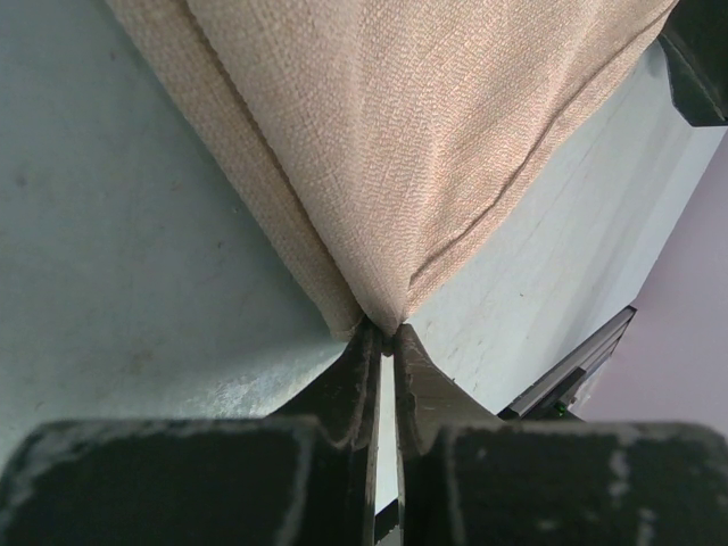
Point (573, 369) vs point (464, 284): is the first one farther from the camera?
yes
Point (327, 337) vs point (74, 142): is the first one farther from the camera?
yes
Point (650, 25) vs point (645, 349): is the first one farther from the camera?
no
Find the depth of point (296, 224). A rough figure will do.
Point (296, 224) is at a depth of 10 centimetres.
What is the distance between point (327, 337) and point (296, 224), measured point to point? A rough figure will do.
Going straight from point (327, 337) to point (296, 224) covers 5 centimetres.
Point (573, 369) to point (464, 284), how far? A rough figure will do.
The distance of point (573, 369) from point (464, 284) is about 35 centimetres.
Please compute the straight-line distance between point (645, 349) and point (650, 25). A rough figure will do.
The segment joining point (645, 349) and point (650, 25) has a length of 61 centimetres.
